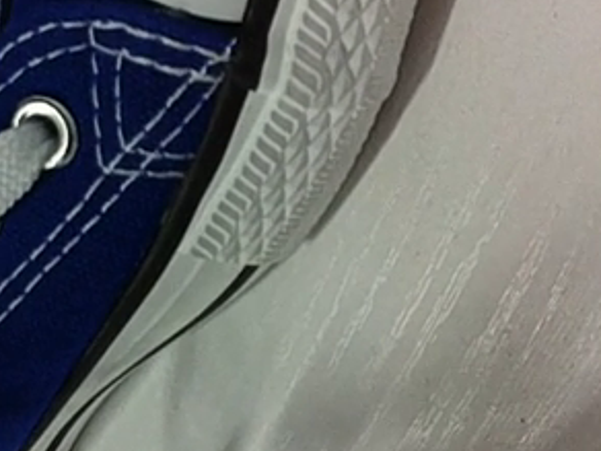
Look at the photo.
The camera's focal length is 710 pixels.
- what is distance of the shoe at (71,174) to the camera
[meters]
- 0.086 m.
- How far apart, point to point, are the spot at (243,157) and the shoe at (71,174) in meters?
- 0.022 m.
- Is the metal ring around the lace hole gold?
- No, the metal ring is silver.
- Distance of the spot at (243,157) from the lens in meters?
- 0.088 m.
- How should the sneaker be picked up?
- Grip it firmly by its sides rather than pulling on the lace, which could slip or loosen.
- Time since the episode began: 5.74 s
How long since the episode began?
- It has been 5.74 s since the episode began.
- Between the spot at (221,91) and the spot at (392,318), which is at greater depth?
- The spot at (392,318).
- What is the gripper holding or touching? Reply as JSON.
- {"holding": null, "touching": null}
